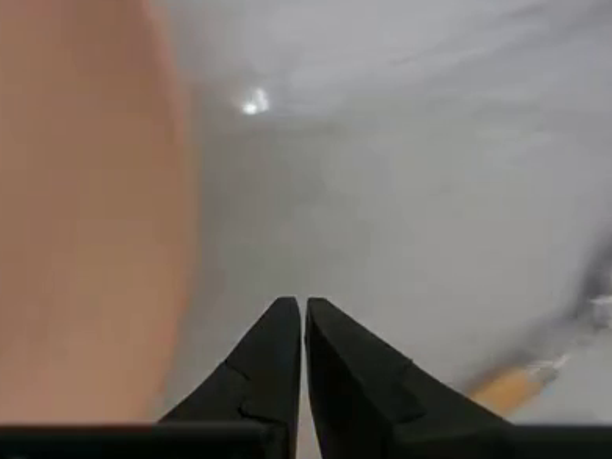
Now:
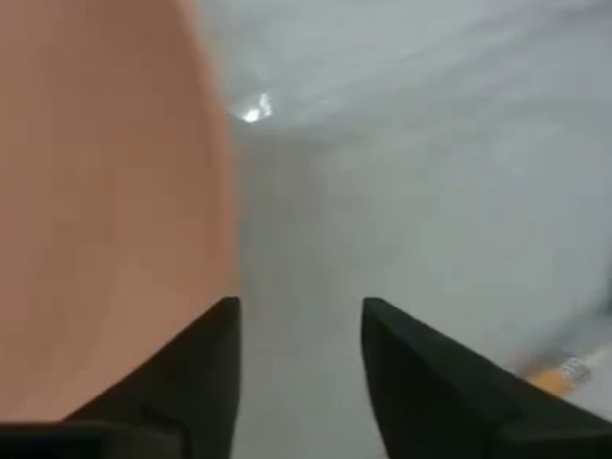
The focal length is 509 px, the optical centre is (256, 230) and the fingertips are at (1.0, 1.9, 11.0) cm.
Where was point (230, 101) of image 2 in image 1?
[225, 92]
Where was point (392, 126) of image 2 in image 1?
[383, 124]
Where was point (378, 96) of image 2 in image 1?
[370, 93]
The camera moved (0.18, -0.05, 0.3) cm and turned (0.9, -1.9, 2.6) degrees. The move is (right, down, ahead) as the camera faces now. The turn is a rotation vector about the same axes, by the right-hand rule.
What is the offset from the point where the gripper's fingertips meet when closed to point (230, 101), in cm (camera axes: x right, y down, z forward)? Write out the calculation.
Same point in image 1: (225, 92)
Lens distortion: small
Without the rotation = (225, 92) rotated by (-0.9, 1.9, -2.6) degrees = (236, 102)
Parallax in x = 236 - 230 = 6 px, too small to triangulate
Estimated depth ≈ 14.2 cm
Right of the camera = (x - centre x) · depth / focal length = (230 - 256) · 14.2 / 509 = -0.7 cm
Down from the camera = (y - centre y) · depth / focal length = (101 - 230) · 14.2 / 509 = -3.6 cm
From the fingertips = (right, down, depth) - fingertips = (-0.7, -3.6, 14.2) - (1.0, 1.9, 11.0) = (-1.7, -5.5, 3.2) cm
Is that point where the fingertips would close? no
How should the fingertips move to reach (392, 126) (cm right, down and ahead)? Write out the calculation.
Same point in image 1: (383, 124)
Lens distortion: small
Without the rotation = (383, 124) rotated by (-0.9, 1.9, -2.6) degrees = (396, 125)
Parallax in x = 396 - 392 = 4 px, too small to triangulate
Estimated depth ≈ 16.0 cm
Right of the camera = (x - centre x) · depth / focal length = (392 - 256) · 16.0 / 509 = 4.3 cm
Down from the camera = (y - centre y) · depth / focal length = (126 - 230) · 16.0 / 509 = -3.3 cm
From the fingertips = (right, down, depth) - fingertips = (4.3, -3.3, 16.0) - (1.0, 1.9, 11.0) = (3.3, -5.2, 5.0) cm
Is that point where the fingertips would close? no
